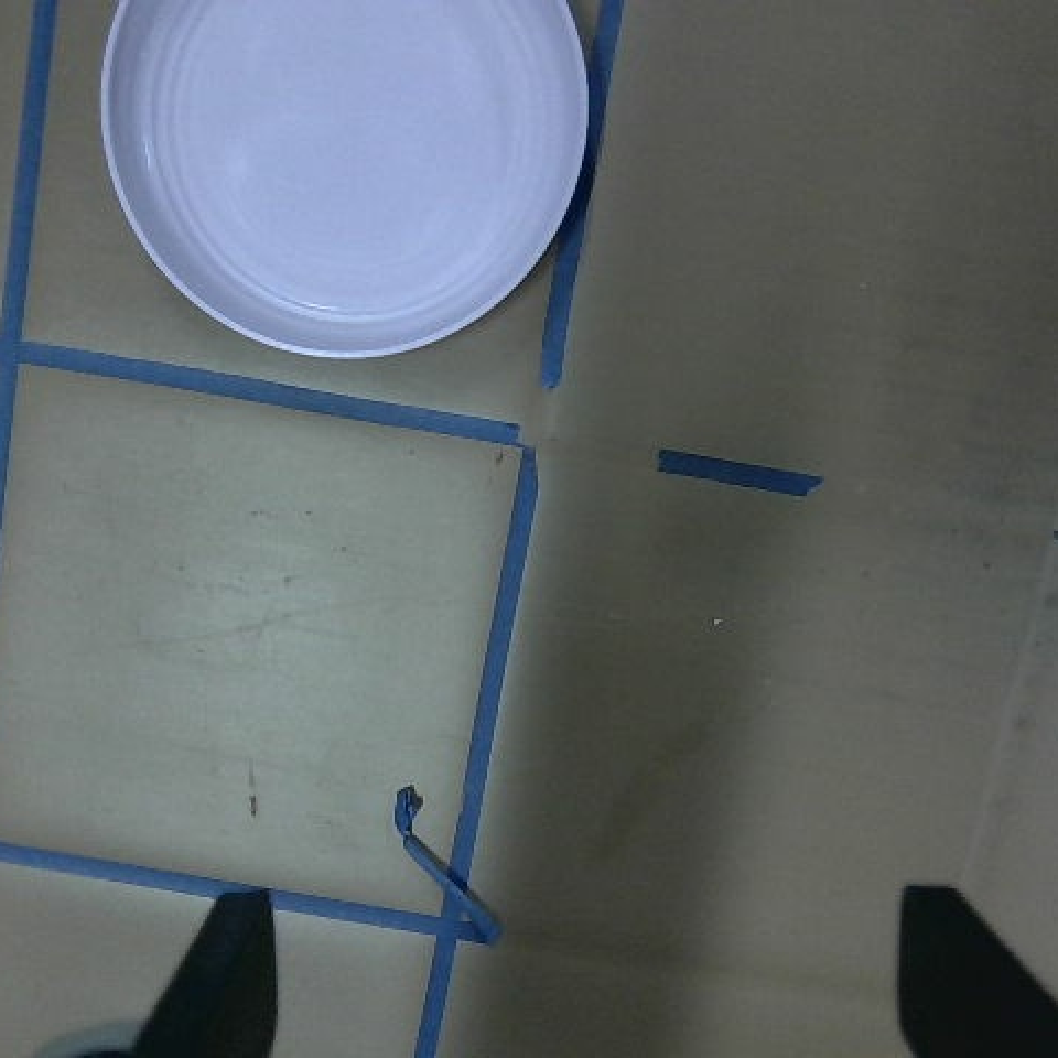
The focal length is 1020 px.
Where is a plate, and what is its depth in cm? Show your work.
Pixel: (347, 175)
Edges: (113, 178), (576, 178)
Apparent span = 576 − 113 = 463 px
Actual span ≈ 19.2 cm
Depth = focal length × actual span ÷ apparent span = 1020 × 19.2 ÷ 463 = 42.3 cm
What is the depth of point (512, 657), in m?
0.477
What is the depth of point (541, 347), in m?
0.455
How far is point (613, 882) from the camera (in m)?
0.492
